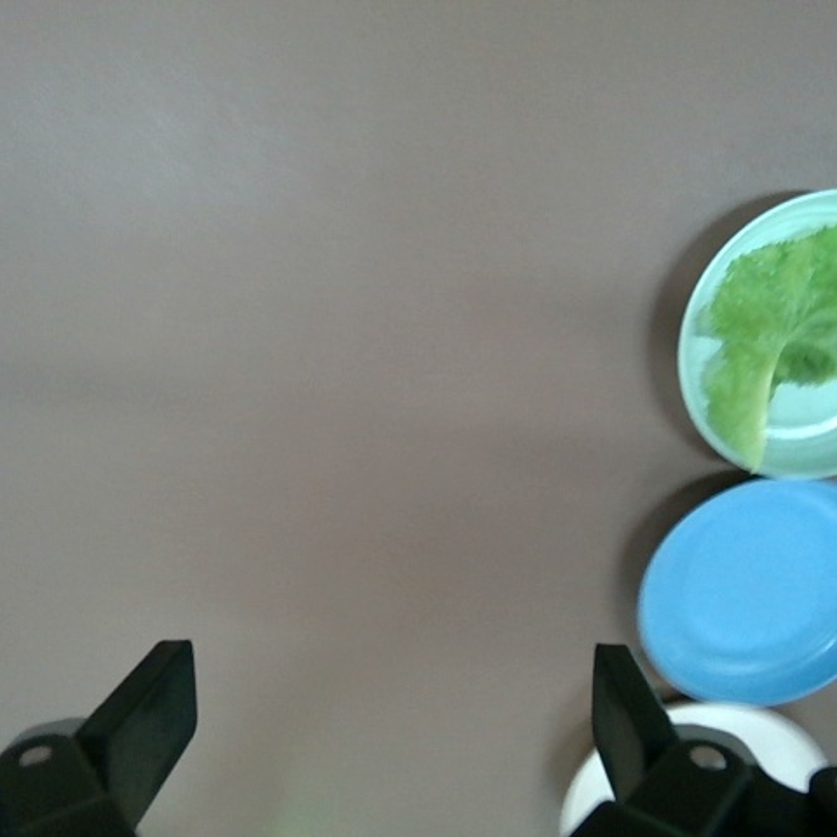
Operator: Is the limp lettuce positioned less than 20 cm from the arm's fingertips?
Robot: nope
